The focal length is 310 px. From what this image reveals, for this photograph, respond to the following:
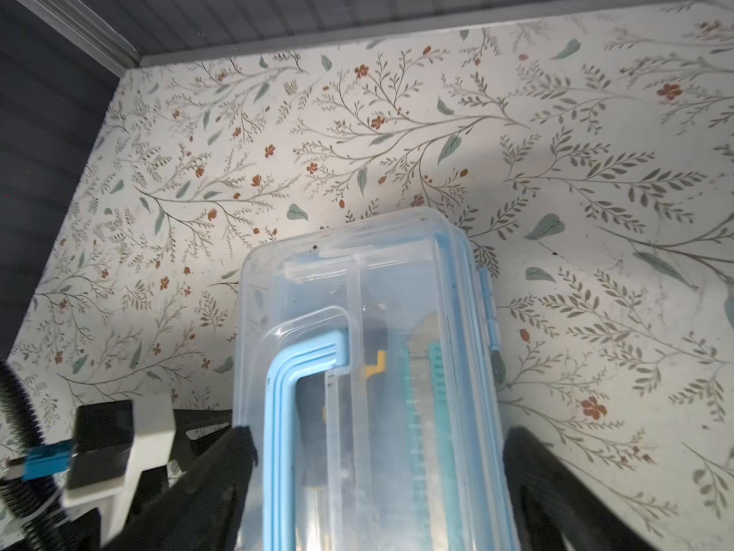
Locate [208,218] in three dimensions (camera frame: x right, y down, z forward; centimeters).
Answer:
(-20.7, -7.1, 41.3)

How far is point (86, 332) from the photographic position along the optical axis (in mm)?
453

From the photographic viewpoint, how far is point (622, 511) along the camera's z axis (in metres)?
0.202

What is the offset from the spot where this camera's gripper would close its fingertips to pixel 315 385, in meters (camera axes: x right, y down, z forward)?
(-0.033, 0.011, 0.088)

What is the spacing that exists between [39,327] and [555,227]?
0.714 meters

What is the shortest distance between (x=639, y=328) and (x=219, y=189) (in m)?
0.466

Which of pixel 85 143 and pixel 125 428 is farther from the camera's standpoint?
pixel 85 143

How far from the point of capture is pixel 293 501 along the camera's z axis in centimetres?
17.0

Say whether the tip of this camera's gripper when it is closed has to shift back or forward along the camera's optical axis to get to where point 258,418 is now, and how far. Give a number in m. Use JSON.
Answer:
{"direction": "forward", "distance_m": 0.088}

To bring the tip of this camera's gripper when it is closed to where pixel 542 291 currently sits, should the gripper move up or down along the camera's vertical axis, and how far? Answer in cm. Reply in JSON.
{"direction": "up", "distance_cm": 3.6}

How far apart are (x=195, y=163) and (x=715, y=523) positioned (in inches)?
23.83

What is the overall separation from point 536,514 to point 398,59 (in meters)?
0.401

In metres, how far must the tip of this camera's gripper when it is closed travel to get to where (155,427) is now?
0.158

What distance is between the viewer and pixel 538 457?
8.0 centimetres

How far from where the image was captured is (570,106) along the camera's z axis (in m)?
0.270

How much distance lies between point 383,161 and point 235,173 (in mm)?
208

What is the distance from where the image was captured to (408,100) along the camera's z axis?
13.25 inches

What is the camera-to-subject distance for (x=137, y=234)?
1.508 feet

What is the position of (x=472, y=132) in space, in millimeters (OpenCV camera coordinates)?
(106, -134, 300)

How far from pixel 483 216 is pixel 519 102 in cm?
11.3

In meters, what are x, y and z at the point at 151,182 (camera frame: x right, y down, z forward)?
(-0.323, -0.132, 0.475)

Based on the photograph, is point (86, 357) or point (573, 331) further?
point (86, 357)

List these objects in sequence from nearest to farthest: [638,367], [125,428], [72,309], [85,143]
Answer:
[125,428]
[638,367]
[72,309]
[85,143]

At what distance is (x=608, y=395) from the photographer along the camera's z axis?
0.217 meters

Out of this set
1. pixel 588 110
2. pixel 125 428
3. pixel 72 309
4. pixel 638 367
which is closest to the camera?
pixel 125 428

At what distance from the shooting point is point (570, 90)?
272 mm

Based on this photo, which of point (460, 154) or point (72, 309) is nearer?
point (460, 154)
